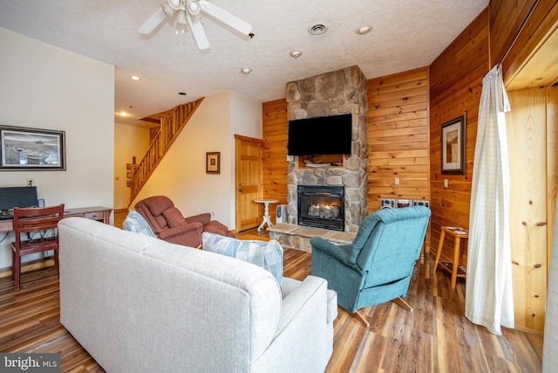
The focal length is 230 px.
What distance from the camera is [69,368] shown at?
59.7 inches

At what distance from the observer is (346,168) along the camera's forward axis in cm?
406

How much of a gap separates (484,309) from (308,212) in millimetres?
2877

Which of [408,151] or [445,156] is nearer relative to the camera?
[445,156]

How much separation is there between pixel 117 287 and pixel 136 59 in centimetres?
377

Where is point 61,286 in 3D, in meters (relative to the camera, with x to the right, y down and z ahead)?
(-1.70, 0.78, 1.78)

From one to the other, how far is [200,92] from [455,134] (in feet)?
15.8

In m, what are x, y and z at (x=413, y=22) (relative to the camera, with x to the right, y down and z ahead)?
(1.62, -1.97, 2.73)

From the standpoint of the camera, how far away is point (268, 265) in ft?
4.00

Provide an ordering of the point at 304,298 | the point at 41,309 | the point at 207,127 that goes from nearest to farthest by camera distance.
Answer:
the point at 304,298
the point at 41,309
the point at 207,127

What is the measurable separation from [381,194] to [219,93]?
160 inches

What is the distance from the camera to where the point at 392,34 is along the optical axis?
2.95 meters

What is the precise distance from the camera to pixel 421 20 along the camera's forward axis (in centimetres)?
271

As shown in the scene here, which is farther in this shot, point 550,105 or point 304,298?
point 550,105

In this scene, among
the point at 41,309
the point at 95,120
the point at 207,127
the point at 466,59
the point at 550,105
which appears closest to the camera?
the point at 550,105

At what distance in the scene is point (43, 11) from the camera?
2545 millimetres

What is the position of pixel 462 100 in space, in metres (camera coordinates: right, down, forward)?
(2.46, -1.14, 3.04)

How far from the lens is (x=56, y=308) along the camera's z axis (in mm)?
2178

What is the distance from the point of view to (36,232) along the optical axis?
3162 millimetres

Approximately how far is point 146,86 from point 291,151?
131 inches

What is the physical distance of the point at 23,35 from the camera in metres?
2.94

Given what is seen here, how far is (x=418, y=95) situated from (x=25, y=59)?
5.84 meters

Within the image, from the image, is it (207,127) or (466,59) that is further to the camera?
(207,127)
